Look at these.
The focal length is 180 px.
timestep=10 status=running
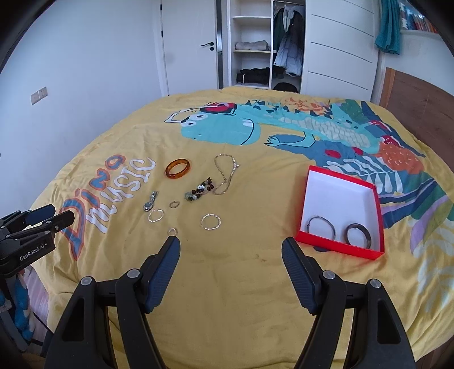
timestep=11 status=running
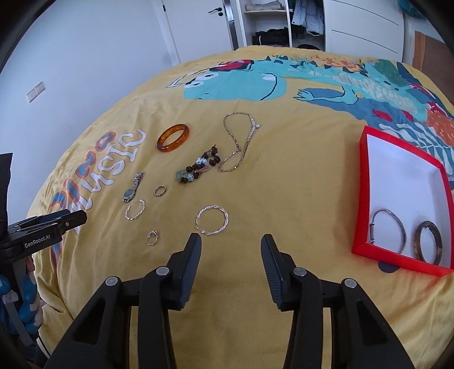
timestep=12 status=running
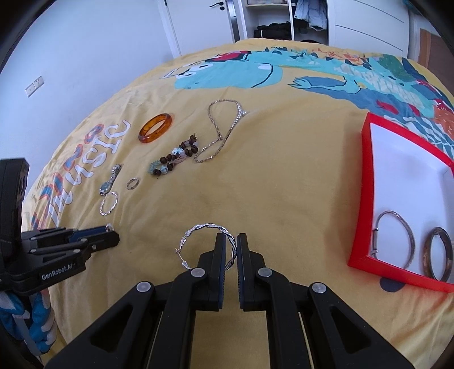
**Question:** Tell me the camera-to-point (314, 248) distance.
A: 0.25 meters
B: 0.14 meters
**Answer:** B: 0.14 meters

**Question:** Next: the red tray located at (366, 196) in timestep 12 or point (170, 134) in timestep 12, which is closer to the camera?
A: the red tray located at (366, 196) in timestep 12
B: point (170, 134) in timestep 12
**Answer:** A: the red tray located at (366, 196) in timestep 12

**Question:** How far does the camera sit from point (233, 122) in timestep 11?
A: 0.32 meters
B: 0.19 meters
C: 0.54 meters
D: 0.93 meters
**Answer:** A: 0.32 meters

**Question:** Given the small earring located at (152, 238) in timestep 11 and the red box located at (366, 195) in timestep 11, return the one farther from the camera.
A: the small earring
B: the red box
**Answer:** A: the small earring

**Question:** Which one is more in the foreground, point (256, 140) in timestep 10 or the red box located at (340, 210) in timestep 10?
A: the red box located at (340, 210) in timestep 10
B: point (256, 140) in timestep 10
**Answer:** A: the red box located at (340, 210) in timestep 10

